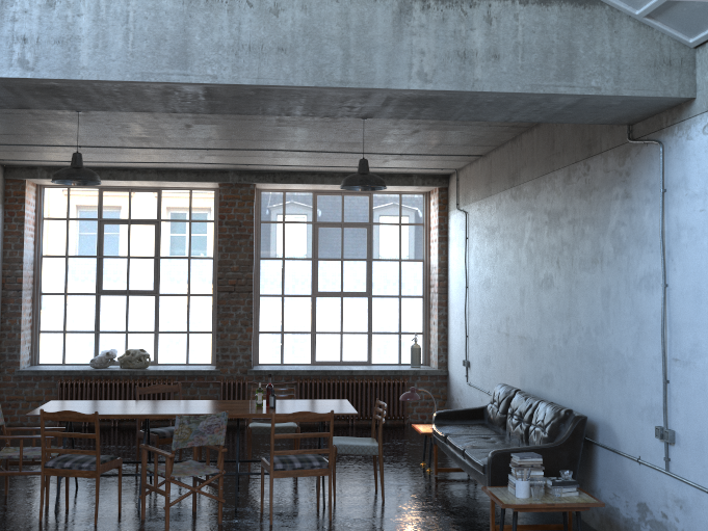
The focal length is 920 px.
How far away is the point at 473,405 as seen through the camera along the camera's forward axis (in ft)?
42.0

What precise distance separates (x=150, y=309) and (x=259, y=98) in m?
9.02

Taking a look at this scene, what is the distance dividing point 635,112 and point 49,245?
34.6ft

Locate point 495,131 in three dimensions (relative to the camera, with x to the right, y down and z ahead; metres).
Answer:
(1.62, -1.53, 10.49)

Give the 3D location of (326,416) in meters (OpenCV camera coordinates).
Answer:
(-0.24, 1.36, 8.39)

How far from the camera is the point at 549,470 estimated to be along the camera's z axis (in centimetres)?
797

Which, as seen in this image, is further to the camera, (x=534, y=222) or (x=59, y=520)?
(x=534, y=222)

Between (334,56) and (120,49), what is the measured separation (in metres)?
1.39

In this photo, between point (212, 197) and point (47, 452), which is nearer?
point (47, 452)

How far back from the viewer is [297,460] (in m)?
8.47

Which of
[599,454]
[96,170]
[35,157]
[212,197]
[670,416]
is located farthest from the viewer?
[212,197]

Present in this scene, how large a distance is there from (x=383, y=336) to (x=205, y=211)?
3.56 meters

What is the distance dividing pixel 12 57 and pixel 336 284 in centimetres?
968

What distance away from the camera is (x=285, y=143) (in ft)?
37.8

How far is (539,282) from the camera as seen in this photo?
9850 millimetres

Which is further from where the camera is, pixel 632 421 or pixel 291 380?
pixel 291 380

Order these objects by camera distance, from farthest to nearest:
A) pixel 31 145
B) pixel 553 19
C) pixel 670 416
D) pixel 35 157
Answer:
pixel 35 157, pixel 31 145, pixel 670 416, pixel 553 19

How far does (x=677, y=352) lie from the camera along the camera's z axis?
6622 mm

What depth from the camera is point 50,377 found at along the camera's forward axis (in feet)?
45.7

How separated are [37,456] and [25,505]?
474mm

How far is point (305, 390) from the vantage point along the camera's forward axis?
14313 mm

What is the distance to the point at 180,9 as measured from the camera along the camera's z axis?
5959 millimetres

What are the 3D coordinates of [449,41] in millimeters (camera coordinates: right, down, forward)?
(643, -1509, 6140)
